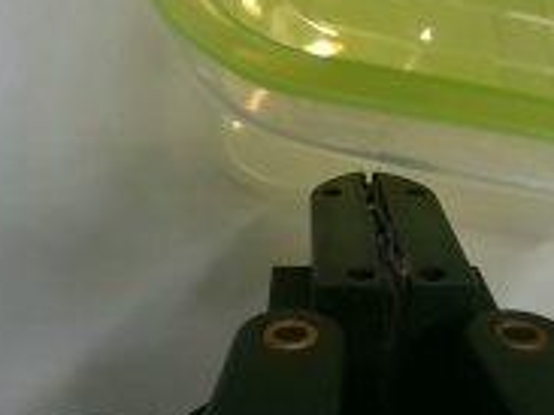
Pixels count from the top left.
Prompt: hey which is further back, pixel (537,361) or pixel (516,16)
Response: Pixel (516,16) is more distant.

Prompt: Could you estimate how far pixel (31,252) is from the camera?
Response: It's about 114 millimeters away.

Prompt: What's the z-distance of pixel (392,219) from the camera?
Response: 89 millimeters or so.

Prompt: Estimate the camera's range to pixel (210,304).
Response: Roughly 116 millimeters.

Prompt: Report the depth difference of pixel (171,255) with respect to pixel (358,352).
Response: Pixel (171,255) is 41 millimeters farther back.

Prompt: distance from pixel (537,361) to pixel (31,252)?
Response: About 84 millimeters apart.

